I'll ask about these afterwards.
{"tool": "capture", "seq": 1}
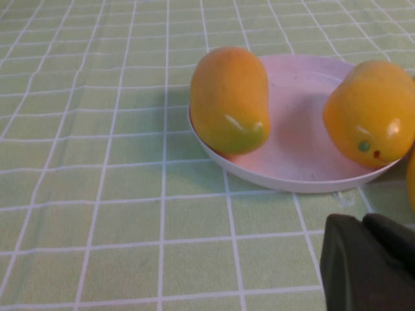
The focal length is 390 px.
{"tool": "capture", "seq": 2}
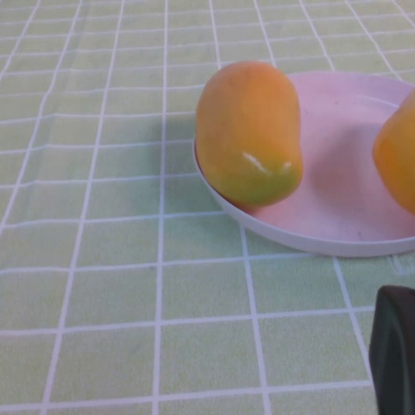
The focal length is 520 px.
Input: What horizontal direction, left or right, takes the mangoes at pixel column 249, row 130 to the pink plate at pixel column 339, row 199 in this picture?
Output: Right.
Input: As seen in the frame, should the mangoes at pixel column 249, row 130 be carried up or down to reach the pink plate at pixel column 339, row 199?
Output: Down.
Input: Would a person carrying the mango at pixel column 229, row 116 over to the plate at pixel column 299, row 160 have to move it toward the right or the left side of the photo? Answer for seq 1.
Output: Right.
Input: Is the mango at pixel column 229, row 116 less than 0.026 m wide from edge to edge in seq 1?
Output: No.
